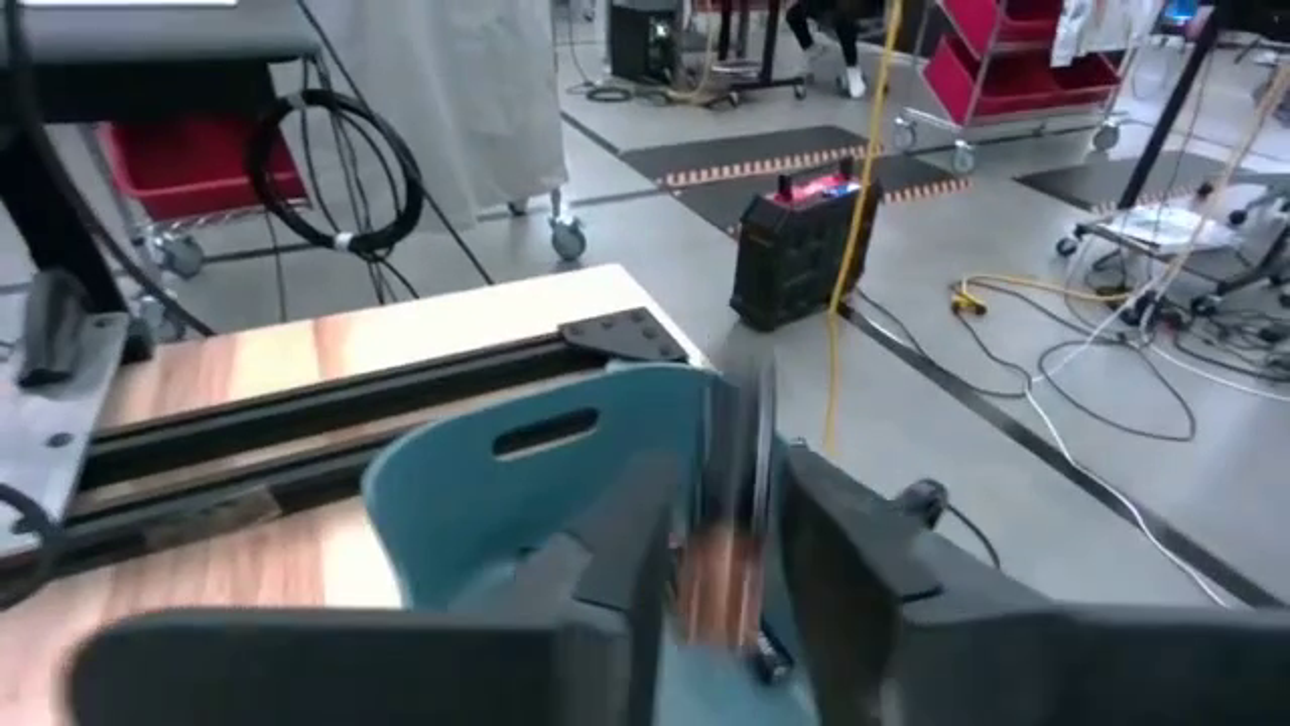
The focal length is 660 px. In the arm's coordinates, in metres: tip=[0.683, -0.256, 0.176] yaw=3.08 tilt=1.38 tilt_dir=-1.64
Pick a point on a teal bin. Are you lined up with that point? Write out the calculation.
Teal bin: at (468, 505)
Where the gripper would land if lowered straight down: (716, 477)
Error right in the image: about -0.080 m
Error up in the image: about 0.109 m, ignoring height (the point only appears below the landing spot because of the viewpoint)
Image right, in the arm's axes = (cos(yaw), sin(yaw)) = (cos(3.08), sin(3.08)) = (-0.998, 0.062)
Image up, in the arm's axes = (-sin(yaw), cos(yaw)) = (-0.062, -0.998)
Move = error right * image right + error up * image up = -0.080 * (-0.998, 0.062) + 0.109 * (-0.062, -0.998) = (0.073, -0.114) m
Goal = tip + move = (0.683, -0.256) + (0.073, -0.114) = (0.756, -0.370) m
Length of the move = sqrt(0.073^2 + (-0.114)^2) = 0.135 m
Lined up (within 0.02 m)? 0.135 >= 0.02, so no
